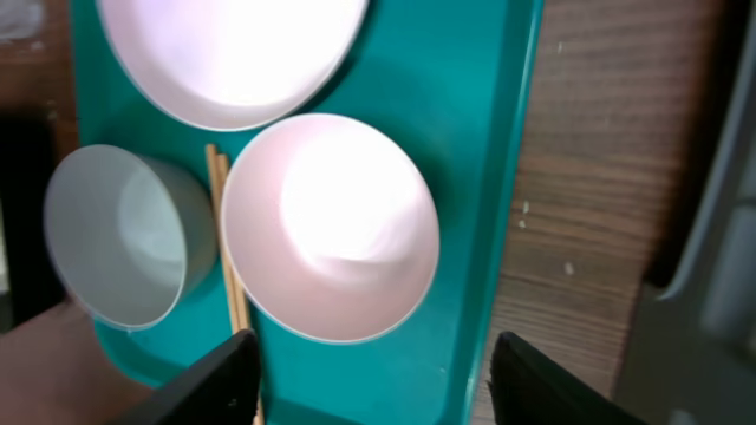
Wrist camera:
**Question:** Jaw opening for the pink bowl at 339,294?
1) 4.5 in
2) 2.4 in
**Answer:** 1) 4.5 in

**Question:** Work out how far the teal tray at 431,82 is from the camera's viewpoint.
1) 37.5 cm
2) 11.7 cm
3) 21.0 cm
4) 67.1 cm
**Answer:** 3) 21.0 cm

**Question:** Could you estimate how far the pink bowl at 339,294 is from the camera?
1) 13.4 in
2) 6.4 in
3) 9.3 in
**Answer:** 3) 9.3 in

